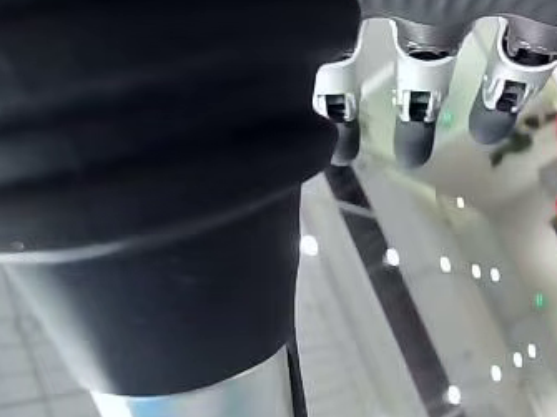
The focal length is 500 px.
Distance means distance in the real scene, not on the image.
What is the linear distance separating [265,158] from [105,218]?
0.063 feet

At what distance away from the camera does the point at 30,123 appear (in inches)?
2.13

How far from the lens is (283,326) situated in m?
0.072

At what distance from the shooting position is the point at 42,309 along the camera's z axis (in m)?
0.066

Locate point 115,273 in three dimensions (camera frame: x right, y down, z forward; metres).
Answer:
(-0.018, 0.008, 0.060)

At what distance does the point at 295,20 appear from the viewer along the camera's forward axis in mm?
59

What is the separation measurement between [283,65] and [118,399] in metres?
0.047

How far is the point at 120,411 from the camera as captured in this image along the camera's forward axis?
68 millimetres

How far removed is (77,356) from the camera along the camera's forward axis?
0.066 meters

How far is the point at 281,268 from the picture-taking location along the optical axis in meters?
0.070

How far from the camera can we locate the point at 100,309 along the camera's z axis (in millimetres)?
62

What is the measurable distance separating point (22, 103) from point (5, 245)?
1.5 cm

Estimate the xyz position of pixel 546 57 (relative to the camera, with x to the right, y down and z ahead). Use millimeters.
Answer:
(65, -37, 122)

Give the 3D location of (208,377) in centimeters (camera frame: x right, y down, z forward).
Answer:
(-0.9, 2.2, 6.6)

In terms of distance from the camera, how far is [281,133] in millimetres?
65
